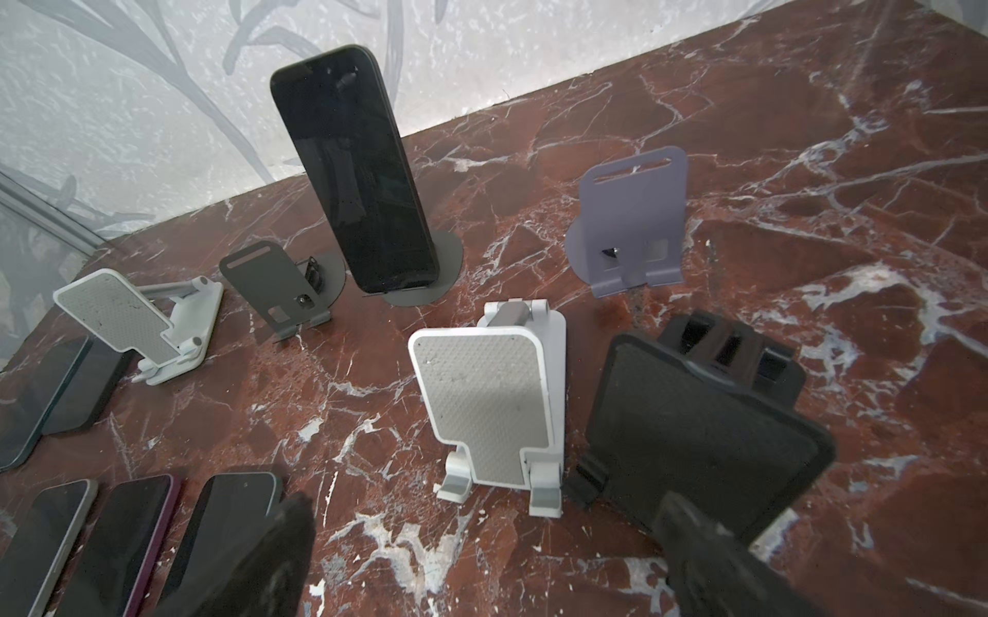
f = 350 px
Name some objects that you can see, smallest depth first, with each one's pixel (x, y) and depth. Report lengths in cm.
black phone stand: [702, 412]; 11.9 cm
white phone stand: [493, 390]; 16.7 cm
black smartphone: [334, 107]; 21.1 cm
dark gray phone stand: [628, 232]; 21.8 cm
black smartphone: [229, 507]; 24.7 cm
black smartphone: [111, 576]; 25.2 cm
dark gray phone stand: [288, 294]; 31.5 cm
white phone stand: [122, 314]; 31.7 cm
dark gray phone stand: [448, 247]; 32.9 cm
black smartphone: [85, 395]; 37.0 cm

